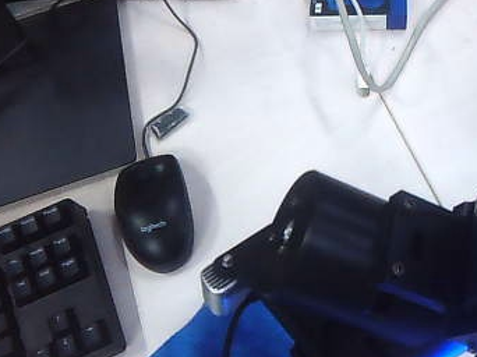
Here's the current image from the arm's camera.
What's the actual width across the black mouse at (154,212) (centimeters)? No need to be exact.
6 cm

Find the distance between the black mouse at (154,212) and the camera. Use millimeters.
524 mm

